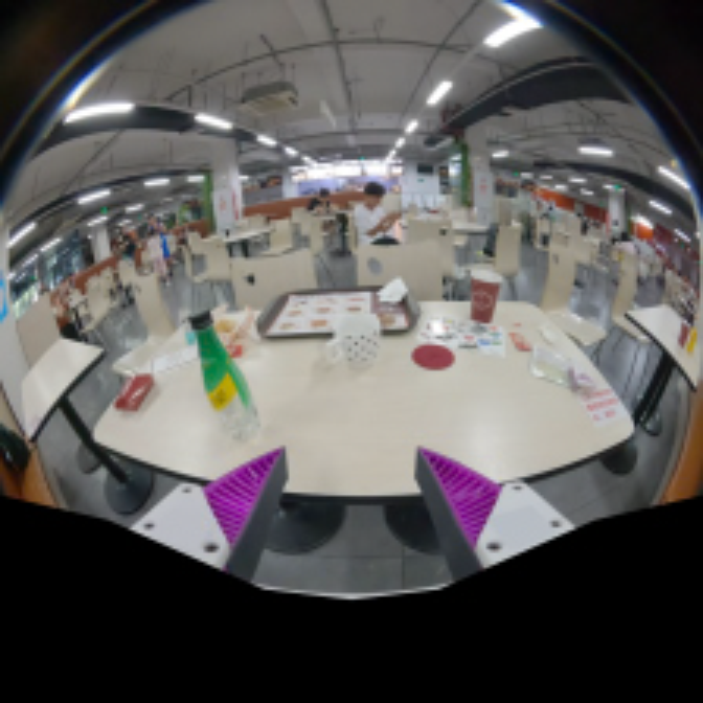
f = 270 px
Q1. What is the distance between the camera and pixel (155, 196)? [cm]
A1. 565.9 centimetres

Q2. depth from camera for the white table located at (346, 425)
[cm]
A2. 42.4 centimetres

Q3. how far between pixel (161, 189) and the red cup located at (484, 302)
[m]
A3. 9.350 metres

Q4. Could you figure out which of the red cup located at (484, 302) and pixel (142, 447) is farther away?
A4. The red cup located at (484, 302)

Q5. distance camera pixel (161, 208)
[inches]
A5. 236.9 inches

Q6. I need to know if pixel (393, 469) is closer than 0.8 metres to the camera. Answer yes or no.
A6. Yes

